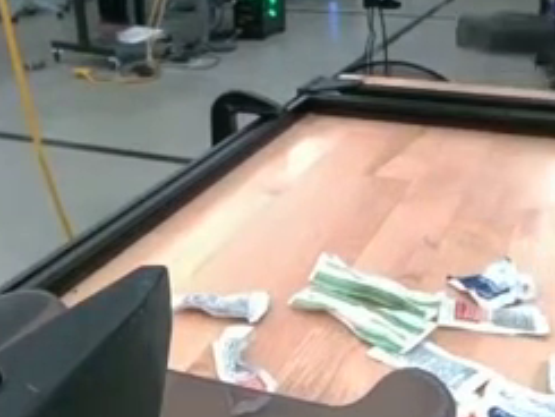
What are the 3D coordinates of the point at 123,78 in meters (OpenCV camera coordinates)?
(-0.874, -0.743, 4.157)

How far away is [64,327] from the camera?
86 millimetres

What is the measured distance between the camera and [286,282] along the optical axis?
473mm

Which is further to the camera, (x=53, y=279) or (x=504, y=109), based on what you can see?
(x=504, y=109)

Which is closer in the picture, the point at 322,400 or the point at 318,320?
the point at 322,400

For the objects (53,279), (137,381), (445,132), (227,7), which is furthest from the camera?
(227,7)

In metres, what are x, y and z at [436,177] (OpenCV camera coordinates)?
(0.135, -0.027, 0.622)

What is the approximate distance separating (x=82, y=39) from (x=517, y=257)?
426.4 cm

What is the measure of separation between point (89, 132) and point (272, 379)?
10.175ft

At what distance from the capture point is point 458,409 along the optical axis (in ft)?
1.16

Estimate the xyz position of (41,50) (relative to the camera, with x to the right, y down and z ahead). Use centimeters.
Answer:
(-150.8, -101.1, 467.9)

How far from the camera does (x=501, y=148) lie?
685 millimetres

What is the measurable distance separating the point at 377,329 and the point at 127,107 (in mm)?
3375

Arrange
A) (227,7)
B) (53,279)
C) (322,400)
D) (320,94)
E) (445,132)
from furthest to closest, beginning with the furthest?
(227,7) → (320,94) → (445,132) → (53,279) → (322,400)

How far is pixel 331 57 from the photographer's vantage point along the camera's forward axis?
14.481ft

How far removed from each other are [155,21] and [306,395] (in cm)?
443.4

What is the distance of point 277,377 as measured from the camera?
384mm

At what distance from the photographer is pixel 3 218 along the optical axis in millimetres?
2523

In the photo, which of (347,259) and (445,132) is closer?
(347,259)

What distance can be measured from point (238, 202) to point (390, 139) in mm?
200

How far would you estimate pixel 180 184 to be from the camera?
0.59m

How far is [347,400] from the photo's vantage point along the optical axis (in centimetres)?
36.5

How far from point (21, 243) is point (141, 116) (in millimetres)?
1308
